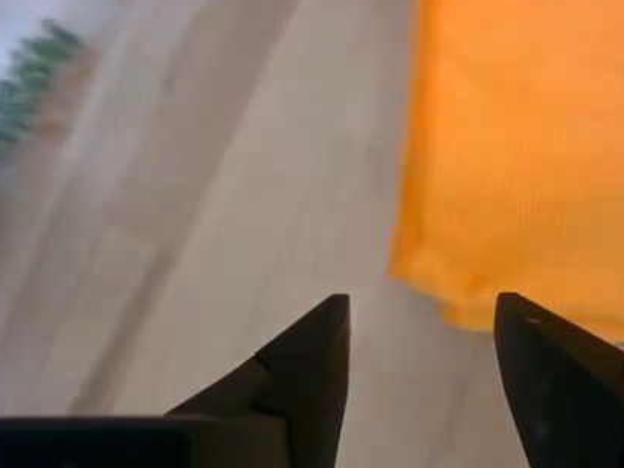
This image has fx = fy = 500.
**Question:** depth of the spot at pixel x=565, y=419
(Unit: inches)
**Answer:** 2.6

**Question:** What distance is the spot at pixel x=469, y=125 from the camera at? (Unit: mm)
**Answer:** 200

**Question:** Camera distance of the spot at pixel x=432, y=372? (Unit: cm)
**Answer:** 19.1

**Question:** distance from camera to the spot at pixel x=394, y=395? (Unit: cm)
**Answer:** 19.5

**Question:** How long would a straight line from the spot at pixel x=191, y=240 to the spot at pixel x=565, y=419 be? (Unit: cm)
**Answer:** 19.9

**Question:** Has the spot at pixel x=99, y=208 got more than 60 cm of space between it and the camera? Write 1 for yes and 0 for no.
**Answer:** 0

